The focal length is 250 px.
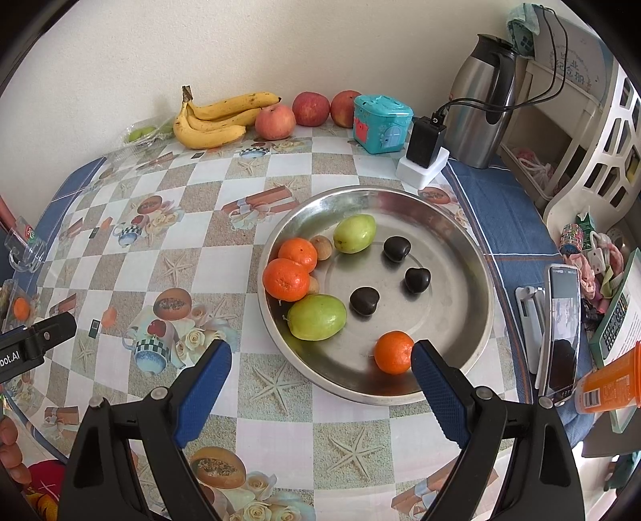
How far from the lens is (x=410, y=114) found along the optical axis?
0.299m

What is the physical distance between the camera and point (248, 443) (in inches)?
6.48

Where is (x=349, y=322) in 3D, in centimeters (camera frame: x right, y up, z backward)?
(2.8, -4.3, -22.3)

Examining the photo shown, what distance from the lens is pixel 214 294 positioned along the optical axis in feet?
0.778

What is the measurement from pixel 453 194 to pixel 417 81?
304 millimetres

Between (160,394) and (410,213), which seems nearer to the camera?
(160,394)

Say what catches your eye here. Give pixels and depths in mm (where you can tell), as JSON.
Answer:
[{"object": "lone orange", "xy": [394, 352], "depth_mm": 182}, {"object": "round steel tray", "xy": [461, 257], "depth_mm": 239}, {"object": "teal box", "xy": [381, 122], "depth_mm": 303}, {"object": "phone", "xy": [561, 333]}]

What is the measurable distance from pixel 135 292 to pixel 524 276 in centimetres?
50.0

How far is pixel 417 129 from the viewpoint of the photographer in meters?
0.261

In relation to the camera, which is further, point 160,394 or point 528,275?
point 528,275

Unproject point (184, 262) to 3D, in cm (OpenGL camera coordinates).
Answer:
(-15.9, 1.6, -25.8)

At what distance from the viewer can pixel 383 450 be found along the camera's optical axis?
0.162 metres

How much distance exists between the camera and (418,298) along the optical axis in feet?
0.769

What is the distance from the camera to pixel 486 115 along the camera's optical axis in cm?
24.8

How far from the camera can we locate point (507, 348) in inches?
7.89

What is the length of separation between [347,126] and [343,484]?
0.519 metres

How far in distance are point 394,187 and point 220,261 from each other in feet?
0.814

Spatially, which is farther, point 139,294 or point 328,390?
point 139,294
